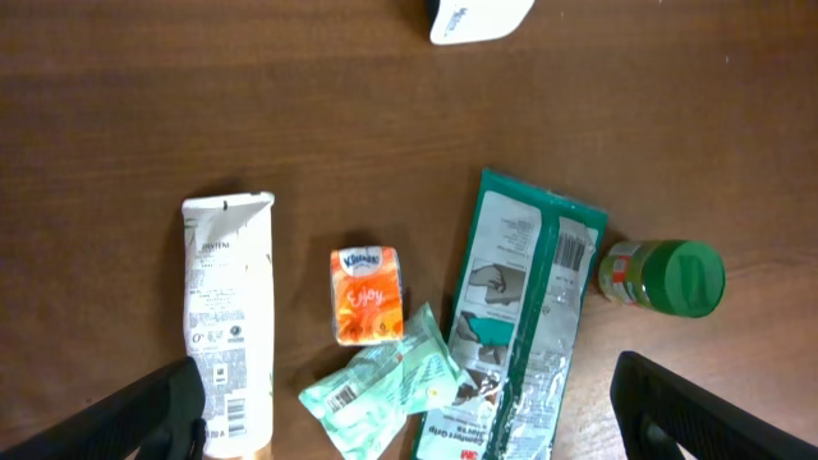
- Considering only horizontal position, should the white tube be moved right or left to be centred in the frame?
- right
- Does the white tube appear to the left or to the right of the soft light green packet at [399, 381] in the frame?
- left
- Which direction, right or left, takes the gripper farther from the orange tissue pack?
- right
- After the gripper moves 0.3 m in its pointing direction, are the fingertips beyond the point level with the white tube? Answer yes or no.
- yes
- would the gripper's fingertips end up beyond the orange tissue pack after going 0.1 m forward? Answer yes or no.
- no
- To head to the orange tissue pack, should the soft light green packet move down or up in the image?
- up
